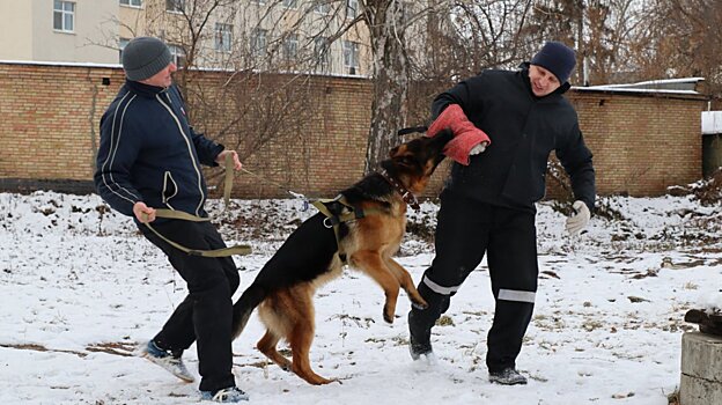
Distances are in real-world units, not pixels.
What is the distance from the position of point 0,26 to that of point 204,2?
1998cm

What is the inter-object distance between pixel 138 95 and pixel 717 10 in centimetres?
2045

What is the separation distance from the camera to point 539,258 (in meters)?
12.1

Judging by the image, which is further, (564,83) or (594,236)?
(594,236)

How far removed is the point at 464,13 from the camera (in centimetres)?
1444

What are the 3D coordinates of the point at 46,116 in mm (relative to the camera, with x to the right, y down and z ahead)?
(-7679, -2107, 19703)

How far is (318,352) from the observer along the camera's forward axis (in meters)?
5.87

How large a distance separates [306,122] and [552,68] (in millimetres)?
14267

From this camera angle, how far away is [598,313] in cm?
768

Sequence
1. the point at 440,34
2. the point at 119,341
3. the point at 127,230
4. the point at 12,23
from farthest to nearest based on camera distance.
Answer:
1. the point at 12,23
2. the point at 127,230
3. the point at 440,34
4. the point at 119,341

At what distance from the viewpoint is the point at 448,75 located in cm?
1549

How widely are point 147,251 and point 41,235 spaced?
10.7ft

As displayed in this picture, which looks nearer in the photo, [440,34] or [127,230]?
[440,34]

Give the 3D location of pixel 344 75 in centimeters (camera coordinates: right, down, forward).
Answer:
(-41, -311, 1981)

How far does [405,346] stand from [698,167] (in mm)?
19987

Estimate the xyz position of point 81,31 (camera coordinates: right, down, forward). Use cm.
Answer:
(-1240, -758, 3578)

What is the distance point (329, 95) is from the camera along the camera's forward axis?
65.5 ft

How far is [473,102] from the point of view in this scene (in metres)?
4.78

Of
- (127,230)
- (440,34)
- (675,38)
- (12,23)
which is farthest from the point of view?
(12,23)

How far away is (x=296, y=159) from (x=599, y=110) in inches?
352

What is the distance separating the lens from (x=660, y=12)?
2616 centimetres

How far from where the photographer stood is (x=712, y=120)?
77.4 ft

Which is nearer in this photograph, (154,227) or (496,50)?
(154,227)
